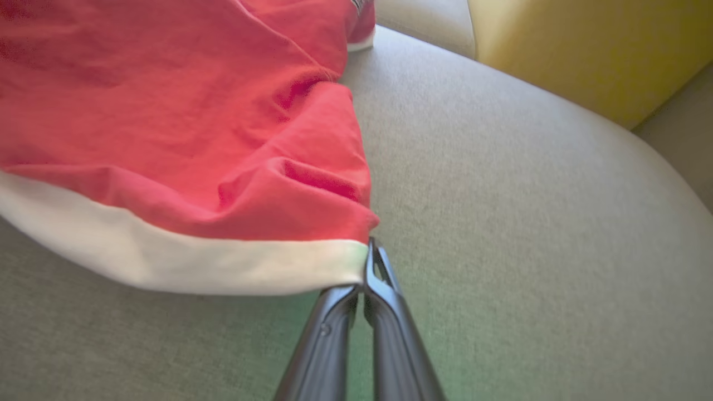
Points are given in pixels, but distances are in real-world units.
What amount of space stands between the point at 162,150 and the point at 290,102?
71mm

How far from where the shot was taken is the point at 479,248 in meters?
0.172

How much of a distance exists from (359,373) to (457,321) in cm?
5.8

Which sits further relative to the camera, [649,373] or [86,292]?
[649,373]

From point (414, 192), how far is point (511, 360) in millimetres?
107

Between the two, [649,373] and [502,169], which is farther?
[502,169]

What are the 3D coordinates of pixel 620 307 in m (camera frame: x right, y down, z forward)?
(0.175, 0.072, 0.174)

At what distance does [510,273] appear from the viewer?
0.547ft

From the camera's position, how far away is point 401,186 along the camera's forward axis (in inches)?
7.30

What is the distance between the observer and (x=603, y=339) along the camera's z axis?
0.156m

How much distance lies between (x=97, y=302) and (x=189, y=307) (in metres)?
0.037

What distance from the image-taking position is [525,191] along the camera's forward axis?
215 millimetres

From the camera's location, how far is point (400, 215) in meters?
0.171

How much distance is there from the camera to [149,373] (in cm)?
10.4

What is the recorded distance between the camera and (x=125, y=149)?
13.0 centimetres

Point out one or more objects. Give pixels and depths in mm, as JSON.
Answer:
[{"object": "yellow cushion", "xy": [585, 50], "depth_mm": 422}]

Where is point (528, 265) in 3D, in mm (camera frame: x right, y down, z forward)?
(111, 43, 175)

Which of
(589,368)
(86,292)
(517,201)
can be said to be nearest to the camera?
(86,292)
